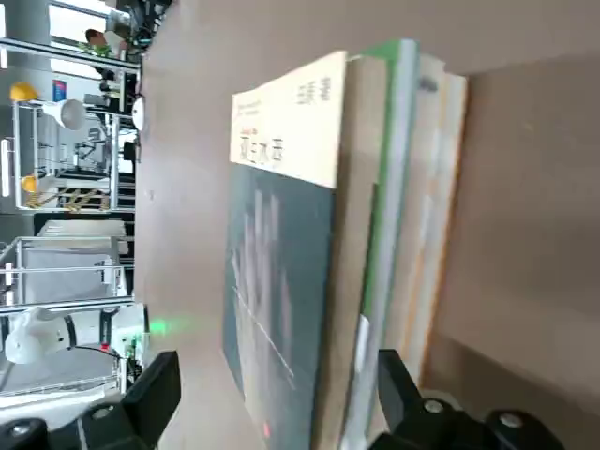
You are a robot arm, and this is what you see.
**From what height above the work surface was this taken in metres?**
About 0.143 m.

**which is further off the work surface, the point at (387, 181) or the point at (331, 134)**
The point at (331, 134).

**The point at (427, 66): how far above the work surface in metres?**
About 0.032 m.

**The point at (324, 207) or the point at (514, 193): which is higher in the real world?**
The point at (324, 207).

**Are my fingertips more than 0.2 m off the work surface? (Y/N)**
N.

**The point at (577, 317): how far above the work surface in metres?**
About 0.000 m.

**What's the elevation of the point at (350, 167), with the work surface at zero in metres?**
About 0.059 m.

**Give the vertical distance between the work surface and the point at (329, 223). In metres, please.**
About 0.062 m.

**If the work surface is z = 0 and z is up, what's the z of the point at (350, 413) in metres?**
About 0.042 m.

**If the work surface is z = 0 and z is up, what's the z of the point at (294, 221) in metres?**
About 0.061 m.

